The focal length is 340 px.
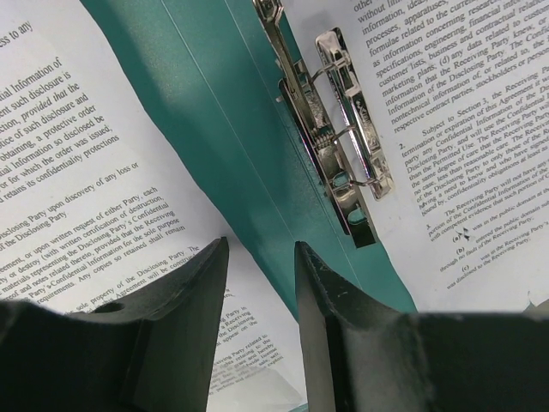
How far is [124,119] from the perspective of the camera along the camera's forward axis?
0.13 m

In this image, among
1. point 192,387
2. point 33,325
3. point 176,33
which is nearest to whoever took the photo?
point 33,325

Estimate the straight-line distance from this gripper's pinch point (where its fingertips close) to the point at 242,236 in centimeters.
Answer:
1.8

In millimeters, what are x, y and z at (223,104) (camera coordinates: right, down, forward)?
(-20, -42, 137)

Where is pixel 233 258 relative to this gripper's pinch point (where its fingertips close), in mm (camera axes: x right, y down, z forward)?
(-14, 8, 20)

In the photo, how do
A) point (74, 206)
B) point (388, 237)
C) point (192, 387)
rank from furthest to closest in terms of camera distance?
point (388, 237) → point (74, 206) → point (192, 387)

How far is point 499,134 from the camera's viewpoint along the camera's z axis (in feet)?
0.53

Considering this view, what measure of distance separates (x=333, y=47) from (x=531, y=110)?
113 mm

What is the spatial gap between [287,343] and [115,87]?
0.16 m

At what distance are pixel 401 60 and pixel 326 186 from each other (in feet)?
0.20

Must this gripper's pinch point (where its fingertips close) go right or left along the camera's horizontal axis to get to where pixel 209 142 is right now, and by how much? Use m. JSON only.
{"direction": "left", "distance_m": 0.021}

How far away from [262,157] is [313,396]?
0.317ft

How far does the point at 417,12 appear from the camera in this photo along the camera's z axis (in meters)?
0.13

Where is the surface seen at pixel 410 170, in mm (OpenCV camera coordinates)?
(66, -18, 162)

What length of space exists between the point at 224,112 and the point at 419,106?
0.09m

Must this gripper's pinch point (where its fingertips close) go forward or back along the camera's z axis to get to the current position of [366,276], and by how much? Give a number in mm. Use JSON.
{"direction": "forward", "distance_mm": 39}

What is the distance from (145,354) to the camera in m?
0.06

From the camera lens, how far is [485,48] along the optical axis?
143 mm

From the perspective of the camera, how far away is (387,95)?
0.476 feet

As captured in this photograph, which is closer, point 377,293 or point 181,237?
point 181,237

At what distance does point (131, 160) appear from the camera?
140 millimetres

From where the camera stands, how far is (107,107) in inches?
5.12

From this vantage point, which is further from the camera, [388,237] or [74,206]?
[388,237]

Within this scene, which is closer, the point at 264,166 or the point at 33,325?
the point at 33,325

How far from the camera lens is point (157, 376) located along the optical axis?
0.209 ft

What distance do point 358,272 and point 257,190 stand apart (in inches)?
3.00

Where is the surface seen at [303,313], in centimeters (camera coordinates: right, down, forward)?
(1.0, 3.4, 10.7)
